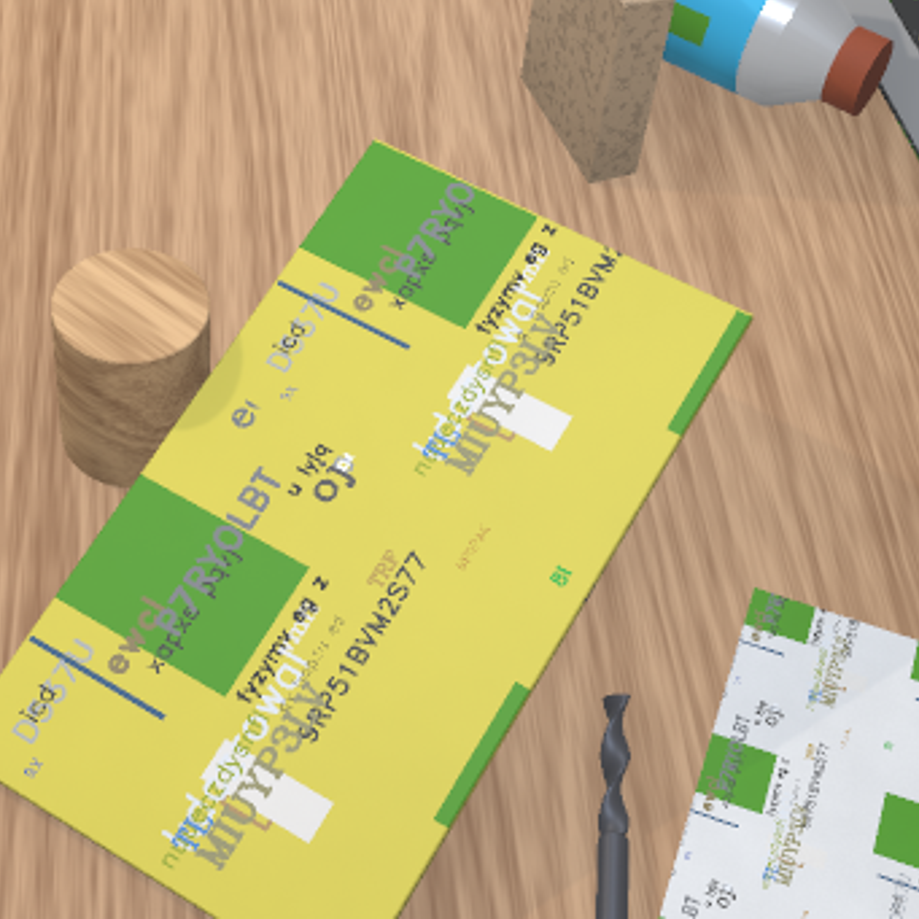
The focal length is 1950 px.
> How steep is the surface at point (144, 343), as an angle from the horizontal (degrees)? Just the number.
0
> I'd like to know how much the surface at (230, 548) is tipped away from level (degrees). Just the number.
18
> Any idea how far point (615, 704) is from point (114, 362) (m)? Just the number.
0.17
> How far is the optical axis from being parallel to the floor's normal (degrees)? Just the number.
40
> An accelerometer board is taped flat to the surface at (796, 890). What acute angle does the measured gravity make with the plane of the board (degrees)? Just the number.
90
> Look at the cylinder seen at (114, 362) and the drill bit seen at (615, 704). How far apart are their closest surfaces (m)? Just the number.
0.15
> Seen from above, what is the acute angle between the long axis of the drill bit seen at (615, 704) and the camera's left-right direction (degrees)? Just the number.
86
